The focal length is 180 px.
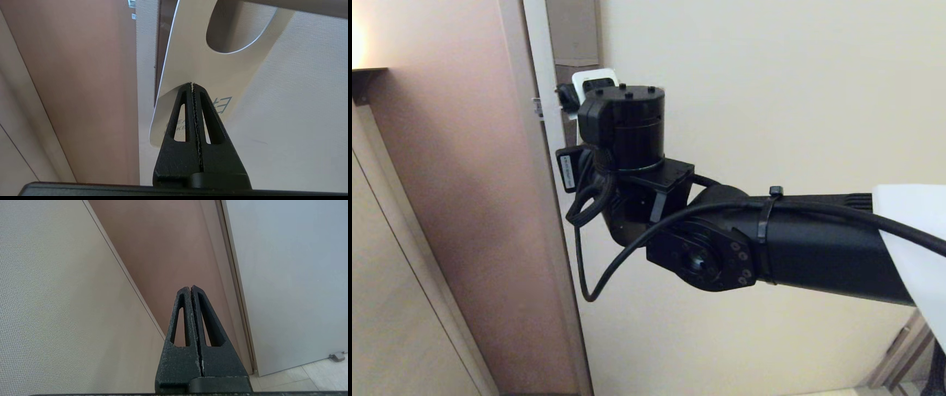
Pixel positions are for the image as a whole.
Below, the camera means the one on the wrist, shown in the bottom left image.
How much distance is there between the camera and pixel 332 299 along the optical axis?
0.560m

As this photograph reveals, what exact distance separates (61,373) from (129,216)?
1.412 feet

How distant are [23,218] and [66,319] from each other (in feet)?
0.453

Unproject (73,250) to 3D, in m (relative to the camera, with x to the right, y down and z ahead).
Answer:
(-0.168, -0.084, 0.292)

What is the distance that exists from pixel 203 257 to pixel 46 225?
398mm

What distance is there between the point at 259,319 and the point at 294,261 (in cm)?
21.2

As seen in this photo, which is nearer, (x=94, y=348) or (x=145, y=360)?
(x=94, y=348)

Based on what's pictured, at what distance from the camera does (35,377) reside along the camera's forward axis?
6.84 inches

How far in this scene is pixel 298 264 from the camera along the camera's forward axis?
1.647ft

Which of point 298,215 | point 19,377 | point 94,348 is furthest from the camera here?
point 298,215

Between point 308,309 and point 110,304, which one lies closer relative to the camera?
point 110,304

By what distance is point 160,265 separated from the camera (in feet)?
1.831

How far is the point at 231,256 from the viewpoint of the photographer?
0.508 m

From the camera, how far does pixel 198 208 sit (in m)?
0.471

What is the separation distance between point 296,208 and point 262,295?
24.8 cm

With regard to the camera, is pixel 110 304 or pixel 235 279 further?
pixel 235 279

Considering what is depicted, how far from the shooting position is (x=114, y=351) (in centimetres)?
31.4

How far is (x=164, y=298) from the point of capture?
0.621 meters

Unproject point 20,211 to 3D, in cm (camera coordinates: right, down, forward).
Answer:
(-19.3, -11.2, 21.8)

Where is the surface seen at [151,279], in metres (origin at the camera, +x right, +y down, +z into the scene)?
(-0.075, -0.069, 0.587)

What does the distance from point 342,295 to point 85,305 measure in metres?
0.733

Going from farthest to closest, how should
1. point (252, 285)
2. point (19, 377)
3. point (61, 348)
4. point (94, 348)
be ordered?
point (252, 285)
point (94, 348)
point (61, 348)
point (19, 377)

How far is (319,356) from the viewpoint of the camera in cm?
69.1
